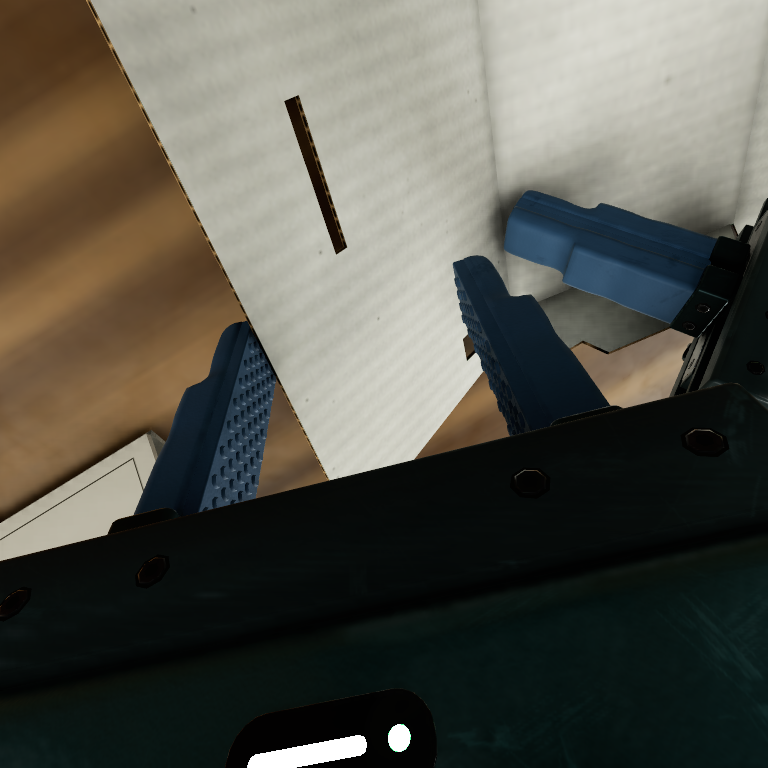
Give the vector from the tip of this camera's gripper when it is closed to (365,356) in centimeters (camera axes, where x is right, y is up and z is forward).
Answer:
(0.1, -1.0, 2.5)

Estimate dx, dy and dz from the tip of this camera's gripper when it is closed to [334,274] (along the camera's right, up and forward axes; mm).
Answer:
(-8, 15, 5)

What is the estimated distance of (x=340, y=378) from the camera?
17.1 cm

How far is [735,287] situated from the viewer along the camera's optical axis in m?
0.17

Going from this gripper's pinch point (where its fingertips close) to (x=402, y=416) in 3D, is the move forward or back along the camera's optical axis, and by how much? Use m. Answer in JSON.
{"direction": "forward", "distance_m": 0.051}

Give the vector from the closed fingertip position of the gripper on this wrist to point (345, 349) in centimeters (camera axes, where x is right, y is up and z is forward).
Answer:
(-0.6, -0.9, 1.7)

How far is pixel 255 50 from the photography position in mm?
119

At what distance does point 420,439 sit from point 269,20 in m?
0.16

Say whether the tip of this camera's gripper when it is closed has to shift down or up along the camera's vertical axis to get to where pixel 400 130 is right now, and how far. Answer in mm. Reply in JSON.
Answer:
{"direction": "up", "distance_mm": 62}

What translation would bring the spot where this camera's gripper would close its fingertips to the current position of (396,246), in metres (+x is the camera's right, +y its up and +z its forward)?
(0.012, 0.028, 0.021)

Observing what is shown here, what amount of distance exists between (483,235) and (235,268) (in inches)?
4.61

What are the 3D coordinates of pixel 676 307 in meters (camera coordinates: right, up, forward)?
(0.109, 0.028, 0.181)

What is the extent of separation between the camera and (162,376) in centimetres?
20.8

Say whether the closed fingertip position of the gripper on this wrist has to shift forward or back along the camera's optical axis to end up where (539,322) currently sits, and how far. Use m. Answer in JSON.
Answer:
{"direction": "back", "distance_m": 0.045}

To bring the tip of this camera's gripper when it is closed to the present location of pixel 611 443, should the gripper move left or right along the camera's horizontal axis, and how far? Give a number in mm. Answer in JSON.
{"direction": "right", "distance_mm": 36}

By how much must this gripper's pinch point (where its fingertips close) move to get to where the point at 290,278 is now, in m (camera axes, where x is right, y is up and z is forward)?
(-0.020, 0.011, -0.007)

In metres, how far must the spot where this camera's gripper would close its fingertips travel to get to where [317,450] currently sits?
0.05

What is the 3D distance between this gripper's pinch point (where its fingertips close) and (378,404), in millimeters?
48

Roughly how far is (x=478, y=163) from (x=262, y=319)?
11.1 cm

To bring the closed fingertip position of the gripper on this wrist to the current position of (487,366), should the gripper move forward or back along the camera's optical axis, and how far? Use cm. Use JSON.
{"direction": "back", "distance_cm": 3.2}
